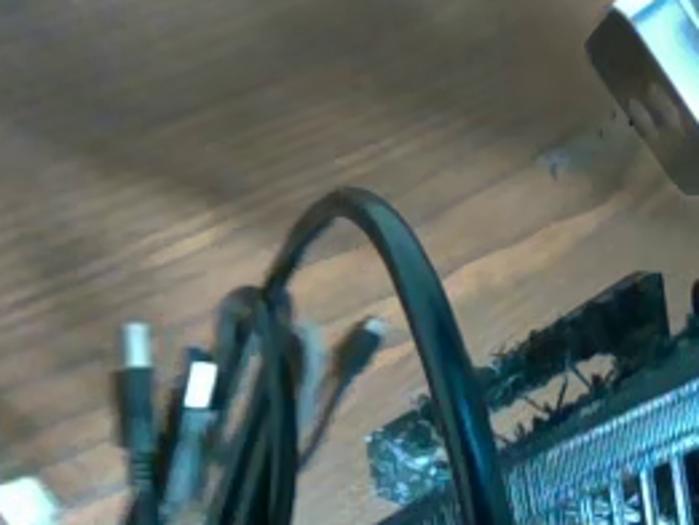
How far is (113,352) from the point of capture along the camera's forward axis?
342 millimetres

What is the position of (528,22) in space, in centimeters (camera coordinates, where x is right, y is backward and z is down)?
(9.3, -44.1, -12.3)

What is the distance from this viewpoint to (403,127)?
40.3 centimetres

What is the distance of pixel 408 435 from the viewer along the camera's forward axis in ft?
0.66

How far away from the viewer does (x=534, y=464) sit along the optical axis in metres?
0.13

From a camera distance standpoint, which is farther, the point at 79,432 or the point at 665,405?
the point at 79,432

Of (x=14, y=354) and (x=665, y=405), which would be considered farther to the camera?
(x=14, y=354)

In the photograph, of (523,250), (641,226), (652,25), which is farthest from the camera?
(641,226)

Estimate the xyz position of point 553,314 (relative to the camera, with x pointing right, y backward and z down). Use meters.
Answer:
(0.098, -0.406, 0.025)

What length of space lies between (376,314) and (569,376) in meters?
0.19

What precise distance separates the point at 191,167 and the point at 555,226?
171 mm

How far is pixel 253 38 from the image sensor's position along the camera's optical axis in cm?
38.9

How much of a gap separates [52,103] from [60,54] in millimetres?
20

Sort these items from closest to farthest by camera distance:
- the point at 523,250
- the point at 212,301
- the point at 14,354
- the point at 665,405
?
1. the point at 665,405
2. the point at 14,354
3. the point at 212,301
4. the point at 523,250

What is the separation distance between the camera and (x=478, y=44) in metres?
0.43

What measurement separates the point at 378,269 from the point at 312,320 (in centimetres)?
3.8

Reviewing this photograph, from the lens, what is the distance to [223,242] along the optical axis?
14.31 inches

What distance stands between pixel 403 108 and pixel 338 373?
12.6 cm

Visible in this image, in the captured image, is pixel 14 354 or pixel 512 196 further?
pixel 512 196

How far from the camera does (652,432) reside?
0.12 meters

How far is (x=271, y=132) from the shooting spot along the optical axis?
1.252 ft

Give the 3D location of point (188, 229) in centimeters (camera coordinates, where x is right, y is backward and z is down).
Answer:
(-6.1, -36.1, -1.3)

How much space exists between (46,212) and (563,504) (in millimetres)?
266
